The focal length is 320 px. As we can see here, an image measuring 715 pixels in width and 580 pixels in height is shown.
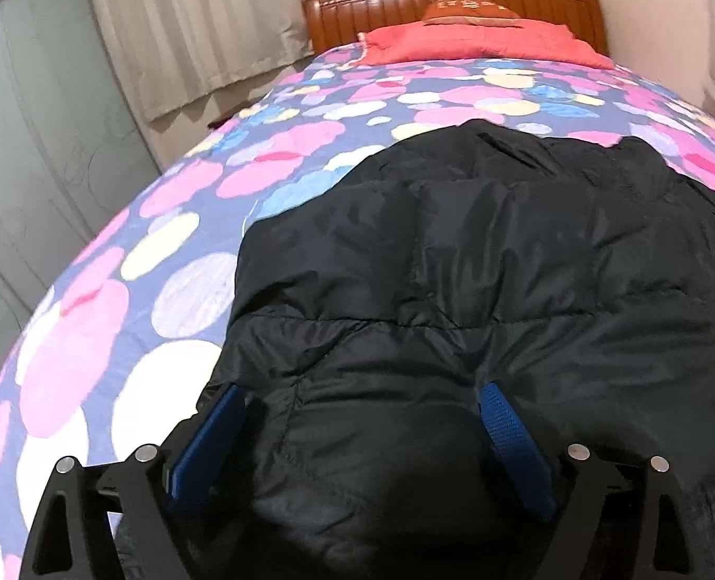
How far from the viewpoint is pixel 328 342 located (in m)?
0.121

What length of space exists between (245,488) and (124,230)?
415 millimetres

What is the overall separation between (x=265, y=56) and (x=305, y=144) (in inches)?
55.44

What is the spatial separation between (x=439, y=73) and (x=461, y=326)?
0.753 m

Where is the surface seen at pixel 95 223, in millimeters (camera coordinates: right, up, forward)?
(-1553, 410, 1420)

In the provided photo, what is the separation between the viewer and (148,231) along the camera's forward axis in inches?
12.71

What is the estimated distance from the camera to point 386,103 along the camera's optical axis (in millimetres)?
473

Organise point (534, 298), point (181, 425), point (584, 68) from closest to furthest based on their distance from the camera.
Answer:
point (181, 425), point (534, 298), point (584, 68)

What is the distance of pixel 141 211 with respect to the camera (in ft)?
1.264

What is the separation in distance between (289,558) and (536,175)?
22.8cm

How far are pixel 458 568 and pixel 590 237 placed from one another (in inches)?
5.16

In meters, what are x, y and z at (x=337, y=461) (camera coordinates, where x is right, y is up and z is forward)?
(-0.006, -0.053, 0.090)

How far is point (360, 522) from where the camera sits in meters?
0.077

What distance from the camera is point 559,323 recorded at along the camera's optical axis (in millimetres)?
104

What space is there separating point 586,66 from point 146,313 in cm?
125.7

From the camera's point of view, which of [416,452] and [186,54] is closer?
[416,452]

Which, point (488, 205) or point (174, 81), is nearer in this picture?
point (488, 205)

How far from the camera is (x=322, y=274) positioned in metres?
0.133

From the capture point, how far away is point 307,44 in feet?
4.035

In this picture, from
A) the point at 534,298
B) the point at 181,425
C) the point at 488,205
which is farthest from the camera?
the point at 488,205

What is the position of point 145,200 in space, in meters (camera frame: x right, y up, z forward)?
(-0.338, 0.146, 0.421)

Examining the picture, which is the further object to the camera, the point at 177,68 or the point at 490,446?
the point at 177,68

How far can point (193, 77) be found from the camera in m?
1.331
